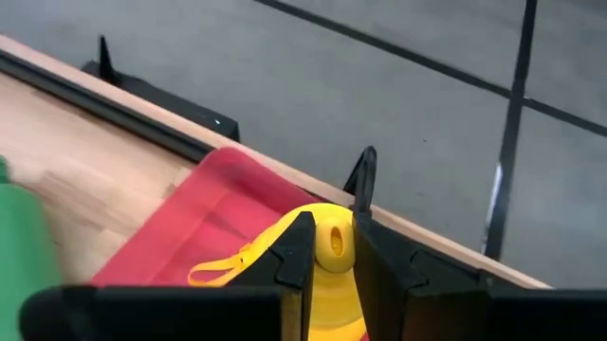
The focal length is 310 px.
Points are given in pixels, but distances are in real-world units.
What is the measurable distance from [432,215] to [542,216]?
51.5cm

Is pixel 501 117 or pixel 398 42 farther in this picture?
pixel 398 42

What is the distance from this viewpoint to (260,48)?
163.1cm

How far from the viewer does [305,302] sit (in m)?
0.074

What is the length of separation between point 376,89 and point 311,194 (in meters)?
1.388

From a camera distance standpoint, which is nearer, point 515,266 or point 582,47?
point 515,266

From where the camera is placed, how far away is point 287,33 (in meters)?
1.707

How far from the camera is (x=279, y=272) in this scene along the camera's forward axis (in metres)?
0.064

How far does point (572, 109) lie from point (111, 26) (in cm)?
250.7

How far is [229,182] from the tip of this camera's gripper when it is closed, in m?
0.226

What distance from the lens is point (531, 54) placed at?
6.097ft

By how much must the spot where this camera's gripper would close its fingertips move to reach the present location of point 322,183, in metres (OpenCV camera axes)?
(0.010, -0.006, 0.220)

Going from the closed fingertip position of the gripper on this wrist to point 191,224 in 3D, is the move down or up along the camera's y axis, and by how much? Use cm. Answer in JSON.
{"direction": "down", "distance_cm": 3.3}

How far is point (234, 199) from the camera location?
0.319 meters

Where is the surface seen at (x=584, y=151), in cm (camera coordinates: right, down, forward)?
(142.1, -10.6, 155.1)

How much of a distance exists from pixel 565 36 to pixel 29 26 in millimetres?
3094

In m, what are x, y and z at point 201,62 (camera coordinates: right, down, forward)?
(-0.512, -0.552, 1.547)

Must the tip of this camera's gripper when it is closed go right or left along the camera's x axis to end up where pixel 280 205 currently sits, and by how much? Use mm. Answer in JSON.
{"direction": "left", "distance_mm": 34}

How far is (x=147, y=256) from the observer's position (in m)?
0.277

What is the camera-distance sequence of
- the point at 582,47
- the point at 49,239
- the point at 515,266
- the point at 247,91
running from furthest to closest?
the point at 582,47
the point at 247,91
the point at 515,266
the point at 49,239

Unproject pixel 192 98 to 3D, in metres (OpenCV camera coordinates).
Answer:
(-0.520, -0.341, 1.439)

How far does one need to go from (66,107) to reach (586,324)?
0.448 metres

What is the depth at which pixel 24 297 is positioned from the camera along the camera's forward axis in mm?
212

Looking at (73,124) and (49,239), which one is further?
(73,124)

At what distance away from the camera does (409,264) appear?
67 millimetres

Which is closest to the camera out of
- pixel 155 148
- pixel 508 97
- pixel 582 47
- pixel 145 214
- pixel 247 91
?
pixel 145 214

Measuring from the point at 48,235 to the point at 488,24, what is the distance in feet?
7.914
